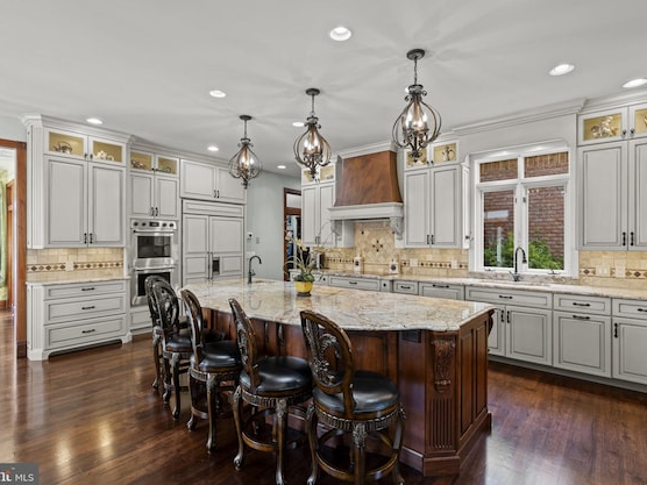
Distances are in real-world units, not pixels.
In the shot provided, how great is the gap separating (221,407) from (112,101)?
3303 millimetres

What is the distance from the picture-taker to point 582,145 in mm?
3819

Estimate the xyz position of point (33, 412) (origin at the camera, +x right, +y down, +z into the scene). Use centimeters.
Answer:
(-238, 140, 306)

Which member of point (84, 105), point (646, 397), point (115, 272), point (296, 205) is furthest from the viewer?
point (296, 205)

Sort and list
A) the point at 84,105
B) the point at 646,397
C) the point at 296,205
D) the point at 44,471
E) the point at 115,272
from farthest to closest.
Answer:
the point at 296,205
the point at 115,272
the point at 84,105
the point at 646,397
the point at 44,471

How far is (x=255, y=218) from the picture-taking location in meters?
7.40

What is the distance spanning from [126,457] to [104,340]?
3020 mm

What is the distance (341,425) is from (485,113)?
148 inches

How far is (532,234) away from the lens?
4.45 m

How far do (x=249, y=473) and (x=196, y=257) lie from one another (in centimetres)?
448

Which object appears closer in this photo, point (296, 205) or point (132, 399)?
point (132, 399)

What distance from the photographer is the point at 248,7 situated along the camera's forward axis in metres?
2.32

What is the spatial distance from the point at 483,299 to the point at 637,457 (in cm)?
200

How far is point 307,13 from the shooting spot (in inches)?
93.5

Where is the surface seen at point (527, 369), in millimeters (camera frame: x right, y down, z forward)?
(2241, 1391, 3969)

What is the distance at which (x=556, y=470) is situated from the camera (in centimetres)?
222

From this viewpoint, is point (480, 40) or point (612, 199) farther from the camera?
point (612, 199)

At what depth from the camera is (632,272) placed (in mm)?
3742

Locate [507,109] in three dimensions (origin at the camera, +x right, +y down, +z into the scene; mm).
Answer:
(2053, -1476, 4023)

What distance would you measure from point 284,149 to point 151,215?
230 centimetres

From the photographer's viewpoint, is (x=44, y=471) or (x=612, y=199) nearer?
(x=44, y=471)

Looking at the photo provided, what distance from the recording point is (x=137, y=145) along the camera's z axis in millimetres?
5527

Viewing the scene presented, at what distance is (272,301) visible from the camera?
2.93 m
